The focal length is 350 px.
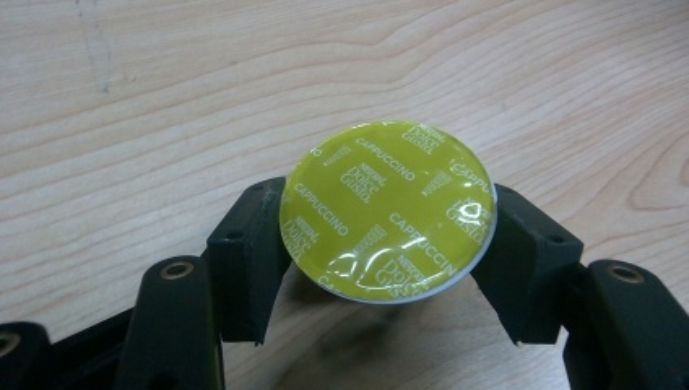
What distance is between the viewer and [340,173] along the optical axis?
95 mm

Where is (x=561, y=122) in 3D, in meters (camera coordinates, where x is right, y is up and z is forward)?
(0.095, 0.032, 0.153)

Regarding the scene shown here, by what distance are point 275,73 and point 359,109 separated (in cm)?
4.2

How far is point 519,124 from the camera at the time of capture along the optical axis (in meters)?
0.151

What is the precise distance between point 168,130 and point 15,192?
0.056 metres

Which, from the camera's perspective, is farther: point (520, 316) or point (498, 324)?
point (498, 324)

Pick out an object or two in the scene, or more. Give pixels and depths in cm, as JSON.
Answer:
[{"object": "counter", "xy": [163, 98], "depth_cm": 14.8}, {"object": "capsule", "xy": [389, 210], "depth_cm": 8.6}]

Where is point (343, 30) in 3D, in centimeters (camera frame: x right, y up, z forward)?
(0.0, 8.1, 17.3)

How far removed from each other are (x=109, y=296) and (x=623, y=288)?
135mm

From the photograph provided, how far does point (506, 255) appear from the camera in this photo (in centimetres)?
8.3

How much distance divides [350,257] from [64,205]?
0.110 meters

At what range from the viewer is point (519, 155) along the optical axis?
144 mm

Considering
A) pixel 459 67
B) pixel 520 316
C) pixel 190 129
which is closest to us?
pixel 520 316

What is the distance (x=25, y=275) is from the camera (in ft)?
0.371

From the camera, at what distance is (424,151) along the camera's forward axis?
0.310ft

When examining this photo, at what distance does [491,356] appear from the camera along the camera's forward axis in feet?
0.358

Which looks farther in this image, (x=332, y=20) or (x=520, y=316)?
(x=332, y=20)

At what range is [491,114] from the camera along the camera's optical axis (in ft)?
0.501
